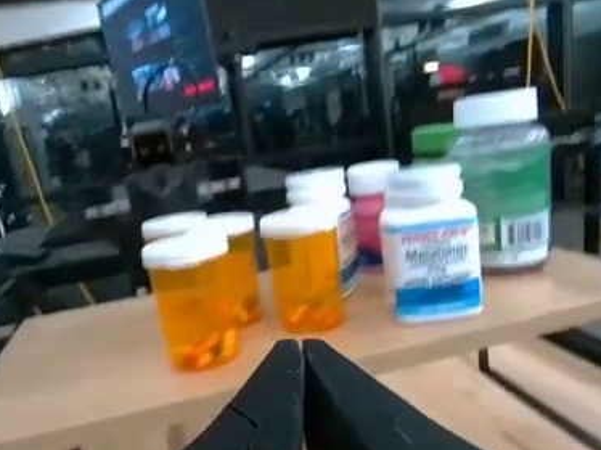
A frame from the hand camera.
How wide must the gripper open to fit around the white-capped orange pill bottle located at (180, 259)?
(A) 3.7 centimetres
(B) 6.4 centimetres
(A) 3.7 centimetres
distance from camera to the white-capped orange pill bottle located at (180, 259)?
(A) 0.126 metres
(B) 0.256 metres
(B) 0.256 metres
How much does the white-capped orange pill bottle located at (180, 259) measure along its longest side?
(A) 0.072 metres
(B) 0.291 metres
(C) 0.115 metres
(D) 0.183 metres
(A) 0.072 metres
